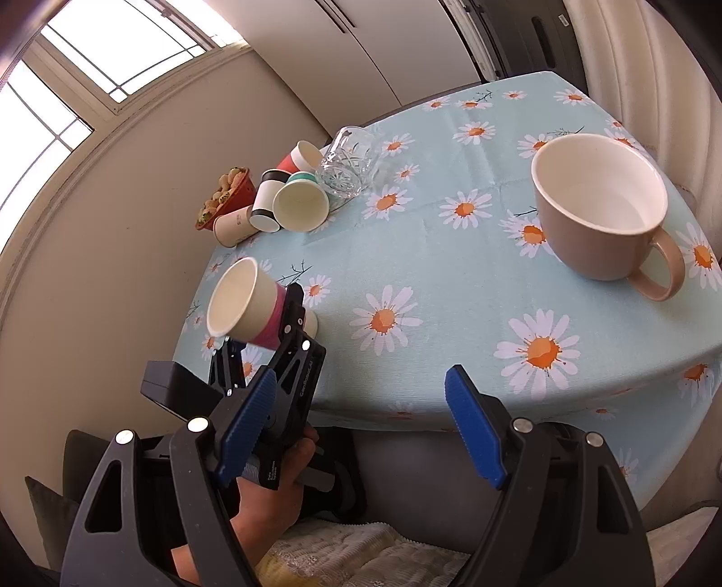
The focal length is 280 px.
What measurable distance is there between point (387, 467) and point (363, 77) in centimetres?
174.4

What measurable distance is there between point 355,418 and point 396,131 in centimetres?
42.9

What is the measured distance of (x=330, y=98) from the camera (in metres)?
1.32

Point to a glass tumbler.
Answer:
(348, 162)

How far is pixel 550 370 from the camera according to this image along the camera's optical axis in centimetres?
14.2

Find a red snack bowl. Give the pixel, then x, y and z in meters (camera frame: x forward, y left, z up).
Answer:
[226,194], at (0.518, 0.282, 0.227)

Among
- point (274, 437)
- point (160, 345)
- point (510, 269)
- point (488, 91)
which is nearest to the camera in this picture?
point (274, 437)

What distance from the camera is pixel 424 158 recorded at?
1.054 ft

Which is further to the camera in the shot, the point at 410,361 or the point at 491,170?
the point at 491,170

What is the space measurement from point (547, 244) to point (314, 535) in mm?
496

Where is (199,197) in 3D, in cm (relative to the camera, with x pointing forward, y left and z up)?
(82.7, 56.5, 36.9)

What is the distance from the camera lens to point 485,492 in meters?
0.41

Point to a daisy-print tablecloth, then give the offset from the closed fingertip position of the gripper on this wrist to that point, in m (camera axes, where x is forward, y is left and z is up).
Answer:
(451, 253), offset (0.101, -0.081, 0.078)

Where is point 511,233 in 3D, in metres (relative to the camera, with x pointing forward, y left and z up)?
(0.203, -0.130, 0.056)

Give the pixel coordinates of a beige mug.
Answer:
[596, 212]

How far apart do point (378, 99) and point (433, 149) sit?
4.522 feet

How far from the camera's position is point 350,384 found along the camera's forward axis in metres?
0.22

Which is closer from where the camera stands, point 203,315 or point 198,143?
point 203,315

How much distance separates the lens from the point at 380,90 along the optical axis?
1.24m

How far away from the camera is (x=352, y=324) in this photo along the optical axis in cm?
25.4

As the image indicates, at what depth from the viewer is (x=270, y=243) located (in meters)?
0.43
